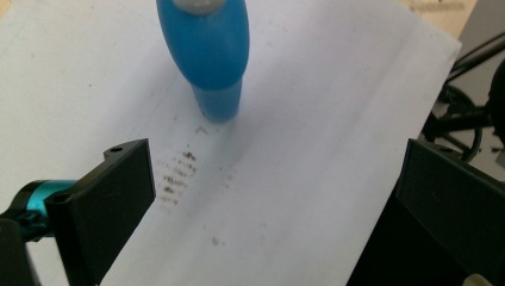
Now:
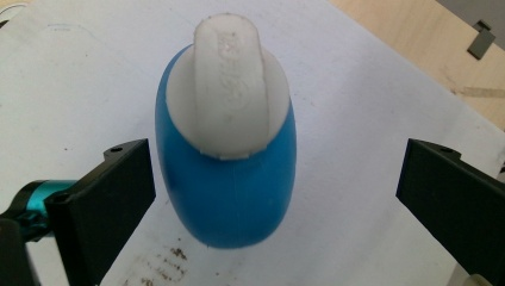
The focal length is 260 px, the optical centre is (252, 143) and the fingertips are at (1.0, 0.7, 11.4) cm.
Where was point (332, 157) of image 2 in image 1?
[306, 72]
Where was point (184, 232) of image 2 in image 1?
[191, 138]
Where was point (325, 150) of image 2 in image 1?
[299, 67]
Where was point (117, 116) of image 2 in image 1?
[126, 55]
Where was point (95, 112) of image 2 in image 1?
[108, 54]
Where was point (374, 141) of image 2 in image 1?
[340, 56]
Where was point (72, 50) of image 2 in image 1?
[80, 4]
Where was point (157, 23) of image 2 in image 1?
out of view
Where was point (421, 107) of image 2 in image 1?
[380, 24]
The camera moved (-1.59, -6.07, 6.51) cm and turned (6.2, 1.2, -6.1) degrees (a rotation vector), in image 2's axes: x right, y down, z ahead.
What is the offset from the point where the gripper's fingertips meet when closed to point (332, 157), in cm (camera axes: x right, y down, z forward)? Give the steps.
Match in image 1: (306, 72)
Lens distortion: small
With the camera's turn undone = (306, 72) rotated by (-6.2, -1.2, 6.1) degrees = (305, 107)
Parallax in y = 107 − 157 = -50 px
Pixels from centre = 107 − 143 = -36 px
Depth = (focal length × move down − pixels from centre × move ahead) ÷ parallax = (260 × (-6.07) − (-36) × 6.51) ÷ (-50) = (-1578.2 − (-234.36)) ÷ (-50) = -1343.84 ÷ (-50) = 26.9 cm
Right of the camera ≈ 8.4 cm
Down from the camera ≈ 1.6 cm
Offset = (right, down, depth) − fingertips = (8.4, 1.6, 26.9) − (1.0, 0.7, 11.4) = (7.4, 0.9, 15.5) cm
Would closing now pinch that exact spot? no
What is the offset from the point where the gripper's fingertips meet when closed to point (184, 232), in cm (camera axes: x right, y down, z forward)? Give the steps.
Match in image 1: (191, 138)
Lens distortion: small
With the camera's turn undone = (191, 138) rotated by (-6.2, -1.2, 6.1) degrees = (184, 159)
Parallax in y = 159 − 232 = -73 px
Pixels from centre = 159 − 143 = 16 px
Depth = (focal length × move down − pixels from centre × move ahead) ÷ parallax = (260 × (-6.07) − 16 × 6.51) ÷ (-73) = (-1578.2 − 104.16) ÷ (-73) = -1682.36 ÷ (-73) = 23.0 cm
Right of the camera ≈ -6.1 cm
Down from the camera ≈ 8.0 cm
Offset = (right, down, depth) − fingertips = (-6.1, 8.0, 23.0) − (1.0, 0.7, 11.4) = (-7.1, 7.3, 11.6) cm
Would closing now pinch that exact spot? no
